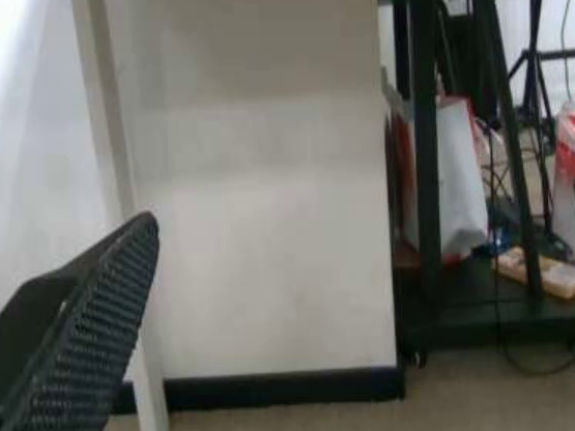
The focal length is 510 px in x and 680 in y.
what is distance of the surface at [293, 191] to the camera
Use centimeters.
90.4

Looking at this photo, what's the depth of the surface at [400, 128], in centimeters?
110.2

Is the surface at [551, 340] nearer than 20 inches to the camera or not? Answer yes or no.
No

